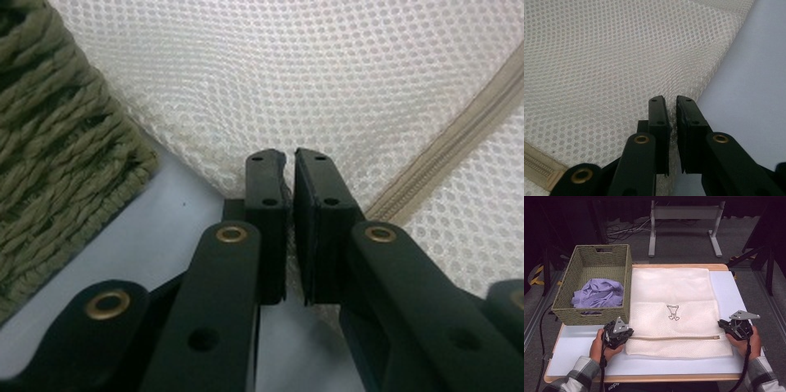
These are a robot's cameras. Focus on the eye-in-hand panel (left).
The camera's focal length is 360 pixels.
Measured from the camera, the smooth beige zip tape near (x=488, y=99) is 0.121 m away.
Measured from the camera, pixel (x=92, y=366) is 0.045 m away.
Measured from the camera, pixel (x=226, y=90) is 0.123 m away.
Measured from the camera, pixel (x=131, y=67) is 0.128 m away.
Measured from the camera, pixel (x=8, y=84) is 0.069 m away.
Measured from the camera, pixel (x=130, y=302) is 0.056 m away.
